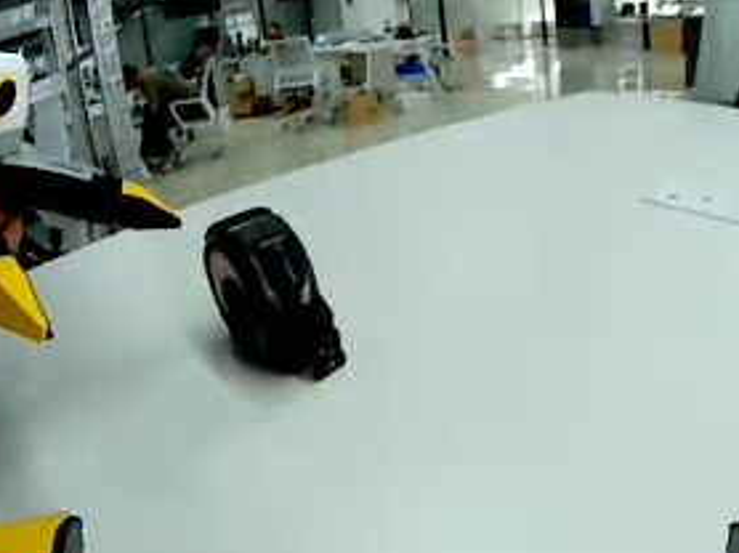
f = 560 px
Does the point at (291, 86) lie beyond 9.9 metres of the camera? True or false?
False
